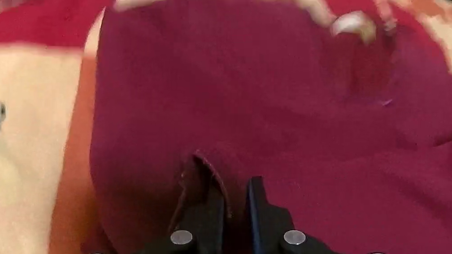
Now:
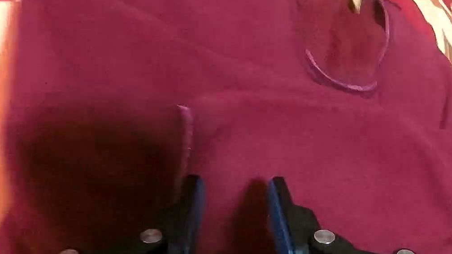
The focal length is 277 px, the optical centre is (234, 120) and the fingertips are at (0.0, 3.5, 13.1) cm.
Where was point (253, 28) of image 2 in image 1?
[291, 71]
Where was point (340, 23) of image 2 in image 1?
[360, 55]
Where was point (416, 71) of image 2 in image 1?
[428, 86]
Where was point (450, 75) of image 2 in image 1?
out of view
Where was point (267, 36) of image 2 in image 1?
[300, 76]
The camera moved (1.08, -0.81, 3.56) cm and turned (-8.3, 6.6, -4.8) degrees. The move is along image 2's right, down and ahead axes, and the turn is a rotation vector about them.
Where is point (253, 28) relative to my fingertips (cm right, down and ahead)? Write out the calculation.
In image 1: (291, 71)
Lens distortion: small
With the camera's turn undone = (291, 71) rotated by (8.3, -6.6, 4.8) degrees = (265, 33)
Disparity in x = 265 - 253 = 12 px
Pixels from centre = 265 - 234 = 31 px
Depth = (focal length * move right - pixels from centre * move ahead) / disparity = (277 * 1.08 - 31 * 3.56) / 12 = (299.16 - 110.36) / 12 = 188.8 / 12 = 15.7 cm
Right of the camera ~ 1.1 cm
Down from the camera ~ -5.5 cm
From the fingertips = (right, down, depth) - fingertips = (1.1, -5.5, 15.7) - (0.0, 3.5, 13.1) = (1.1, -9.0, 2.6) cm
Is that point where the fingertips would close? no
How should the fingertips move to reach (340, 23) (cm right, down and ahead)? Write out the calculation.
In image 1: (360, 55)
Lens distortion: too large to triangulate
Depth by eye ~ 17.7 cm
Right of the camera ~ 7.5 cm
Down from the camera ~ -6.8 cm
From the fingertips = (right, down, depth) - fingertips = (7.5, -6.8, 17.7) - (0.0, 3.5, 13.1) = (7.5, -10.3, 4.6) cm
Is that point where the fingertips would close? no
